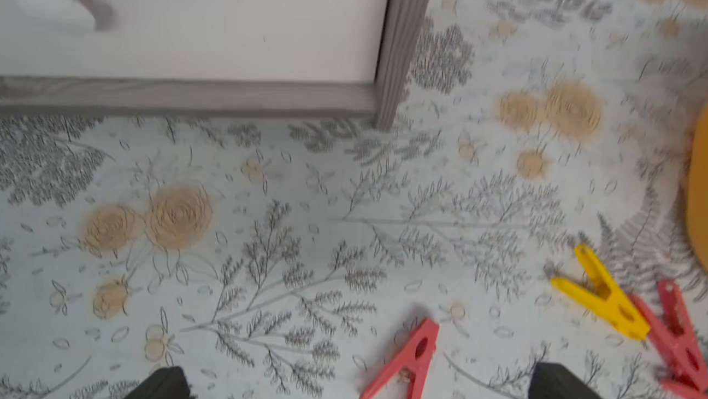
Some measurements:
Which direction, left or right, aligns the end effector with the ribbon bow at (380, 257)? not in frame
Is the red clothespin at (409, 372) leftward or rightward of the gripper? right
